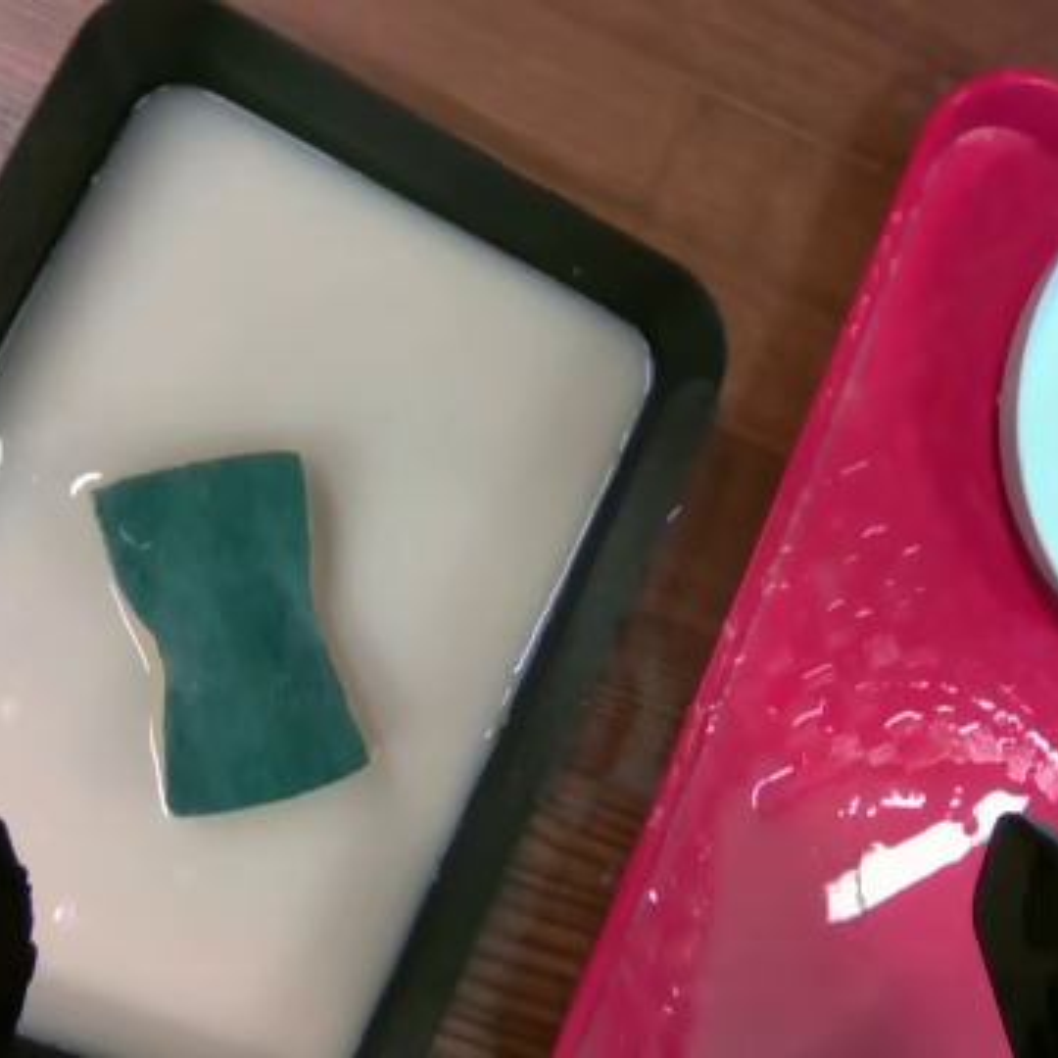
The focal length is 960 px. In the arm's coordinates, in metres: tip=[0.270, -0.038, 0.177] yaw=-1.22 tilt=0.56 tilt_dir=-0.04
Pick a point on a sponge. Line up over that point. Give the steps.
Sponge: pixel (230, 630)
Spot straight below the gripper: (348, 685)
Offset right in the picture ≈ -0.032 m
Offset up in the picture ≈ 0.016 m
Picture right, in the arm's axes = (cos(yaw), sin(yaw)) = (cos(-1.22), sin(-1.22)) = (0.344, -0.939)
Picture up, in the arm's axes = (-sin(yaw), cos(yaw)) = (0.939, 0.344)
Move = offset right × picture right + offset up × picture up = -0.032 × (0.344, -0.939) + 0.016 × (0.939, 0.344) = (0.004, 0.036) m
New position = tip + move = (0.270, -0.038) + (0.004, 0.036) = (0.274, -0.002) m
Distance to move = √(0.004² + 0.036²) = 0.036 m
Lined up to begin with (within 0.02 m)? 0.036 ≥ 0.02, so no
